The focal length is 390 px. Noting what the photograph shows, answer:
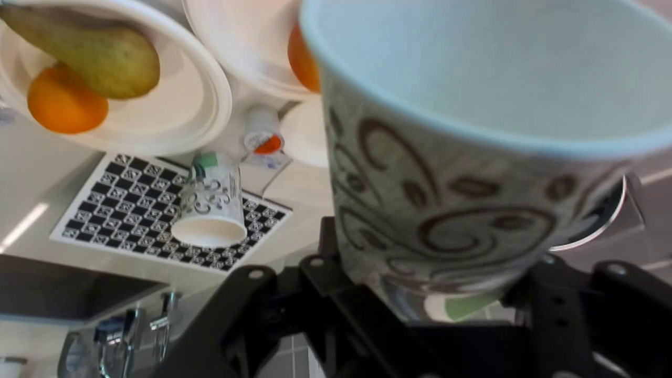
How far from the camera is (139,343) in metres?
1.16

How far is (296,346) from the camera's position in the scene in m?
0.80

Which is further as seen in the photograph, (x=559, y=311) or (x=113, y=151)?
(x=113, y=151)

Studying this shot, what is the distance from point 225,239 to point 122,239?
260mm

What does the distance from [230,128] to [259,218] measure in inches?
9.81

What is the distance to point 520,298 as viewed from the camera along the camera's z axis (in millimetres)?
114

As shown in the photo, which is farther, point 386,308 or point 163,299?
point 163,299

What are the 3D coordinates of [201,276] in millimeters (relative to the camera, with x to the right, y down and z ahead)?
(-329, 208, 931)

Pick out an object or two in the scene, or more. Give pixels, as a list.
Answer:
- swirl-patterned paper cup (472, 172)

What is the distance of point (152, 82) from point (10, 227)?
468 millimetres

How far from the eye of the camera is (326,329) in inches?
4.07

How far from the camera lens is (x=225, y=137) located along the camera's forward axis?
0.49 meters

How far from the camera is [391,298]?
118mm

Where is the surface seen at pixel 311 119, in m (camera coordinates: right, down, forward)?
(-0.033, -0.088, 0.475)

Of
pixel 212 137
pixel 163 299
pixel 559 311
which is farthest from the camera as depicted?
pixel 163 299

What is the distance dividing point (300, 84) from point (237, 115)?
9.8 centimetres

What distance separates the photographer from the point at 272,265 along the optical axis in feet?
3.00

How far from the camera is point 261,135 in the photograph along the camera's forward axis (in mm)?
458
